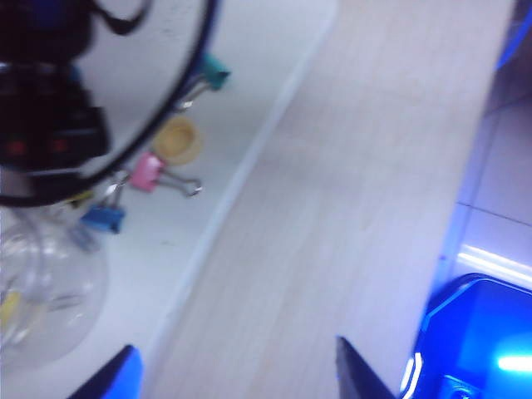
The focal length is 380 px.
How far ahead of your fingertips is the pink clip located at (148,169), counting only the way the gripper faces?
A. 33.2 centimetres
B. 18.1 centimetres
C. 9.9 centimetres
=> B
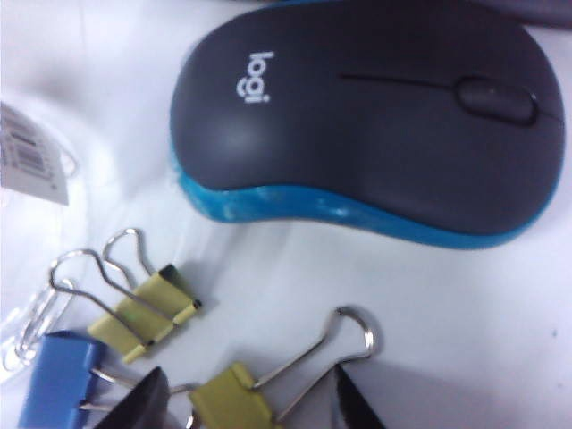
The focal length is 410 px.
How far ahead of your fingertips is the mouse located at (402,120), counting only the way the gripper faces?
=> 1.6 centimetres
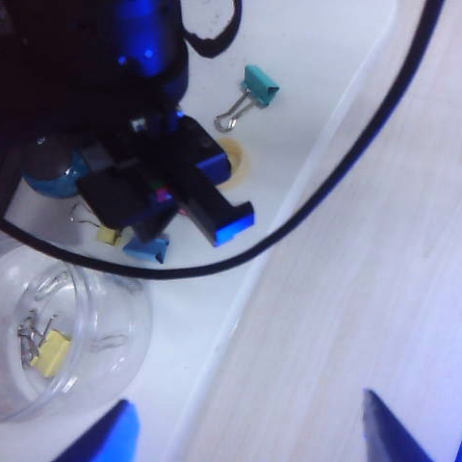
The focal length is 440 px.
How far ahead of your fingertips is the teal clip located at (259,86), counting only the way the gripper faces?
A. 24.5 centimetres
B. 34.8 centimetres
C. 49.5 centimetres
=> A
